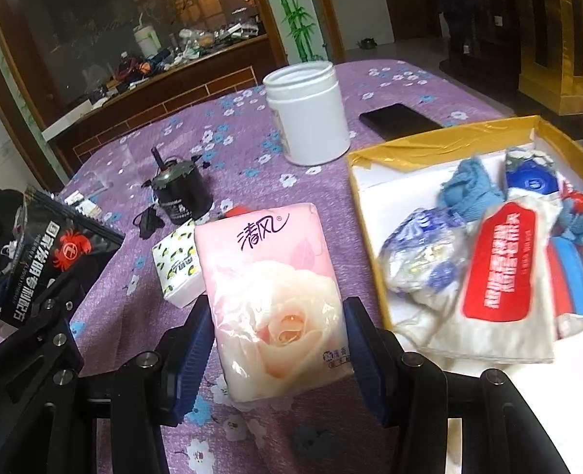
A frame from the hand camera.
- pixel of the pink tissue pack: (273, 304)
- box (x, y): (438, 138)
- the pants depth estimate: pants not visible
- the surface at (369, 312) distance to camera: 0.19 metres
